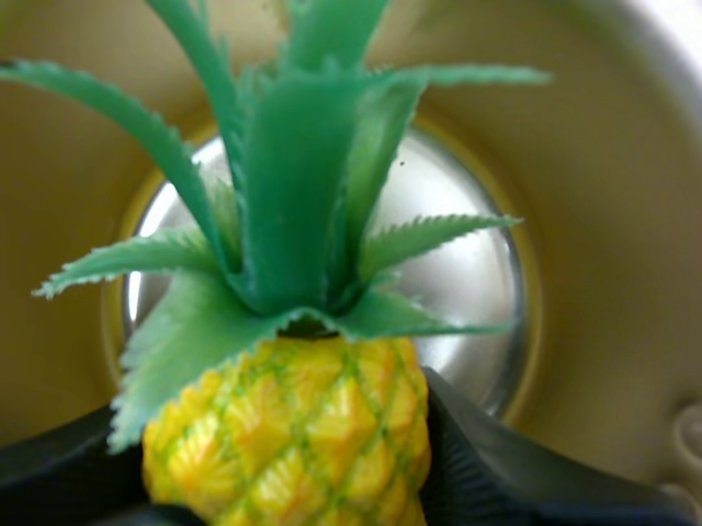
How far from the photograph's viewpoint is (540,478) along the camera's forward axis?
0.194 feet

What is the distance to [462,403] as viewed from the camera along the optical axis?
0.09 metres

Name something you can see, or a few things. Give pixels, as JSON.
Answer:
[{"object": "yellow pineapple", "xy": [302, 439]}]

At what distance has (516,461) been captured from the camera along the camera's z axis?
6.4 centimetres

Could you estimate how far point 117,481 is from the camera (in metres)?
0.08

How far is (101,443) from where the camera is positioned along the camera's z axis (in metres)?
0.07

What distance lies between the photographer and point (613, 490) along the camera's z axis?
0.06 metres

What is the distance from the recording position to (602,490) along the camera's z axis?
5.5 centimetres

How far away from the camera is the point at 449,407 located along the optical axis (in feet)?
0.28
